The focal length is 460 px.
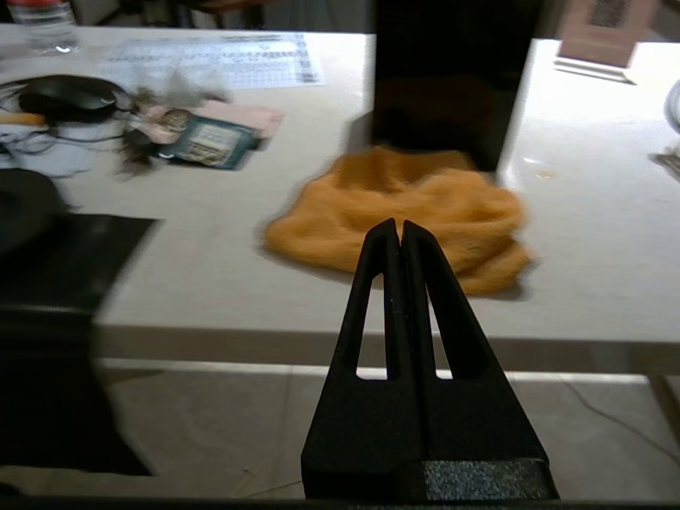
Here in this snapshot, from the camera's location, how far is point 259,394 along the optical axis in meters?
1.240

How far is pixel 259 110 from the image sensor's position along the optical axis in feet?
1.767

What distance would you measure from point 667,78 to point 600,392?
87.3 cm

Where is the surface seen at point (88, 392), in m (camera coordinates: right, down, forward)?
(-0.176, 0.097, 0.333)

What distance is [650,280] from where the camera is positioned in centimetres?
33.8

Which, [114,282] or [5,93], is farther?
[5,93]

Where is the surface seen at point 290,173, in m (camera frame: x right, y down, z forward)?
(-0.046, -0.076, 0.447)

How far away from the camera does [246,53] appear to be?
2.280 ft

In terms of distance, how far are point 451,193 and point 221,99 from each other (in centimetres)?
32.4

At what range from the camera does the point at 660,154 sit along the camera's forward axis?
476 millimetres

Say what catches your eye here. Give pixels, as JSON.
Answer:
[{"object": "orange cloth", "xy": [402, 213]}]

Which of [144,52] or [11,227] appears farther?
[144,52]

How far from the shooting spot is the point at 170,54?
0.691m

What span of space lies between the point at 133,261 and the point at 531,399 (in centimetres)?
112.9

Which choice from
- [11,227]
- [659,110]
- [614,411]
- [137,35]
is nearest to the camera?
[11,227]

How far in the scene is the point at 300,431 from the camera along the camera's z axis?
1.155 metres

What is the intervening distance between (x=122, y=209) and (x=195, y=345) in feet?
0.523

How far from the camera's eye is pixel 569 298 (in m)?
0.325
